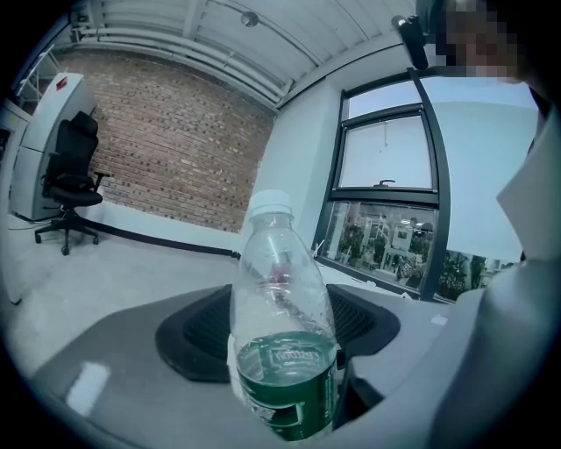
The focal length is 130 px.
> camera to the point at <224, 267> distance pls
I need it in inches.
55.9
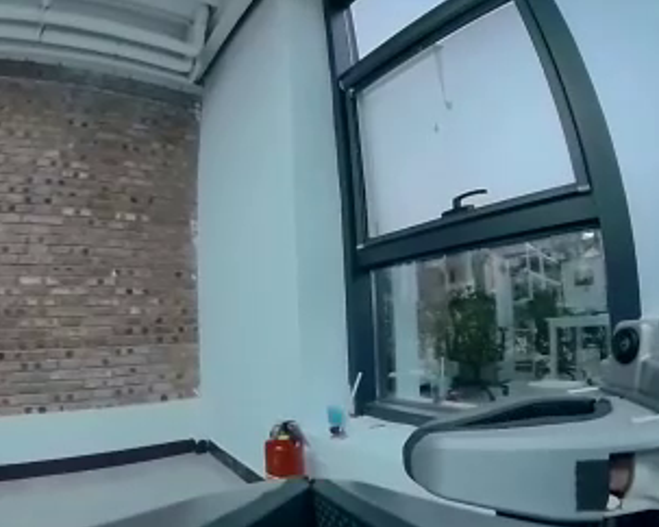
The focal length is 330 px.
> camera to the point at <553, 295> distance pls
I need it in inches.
34.2
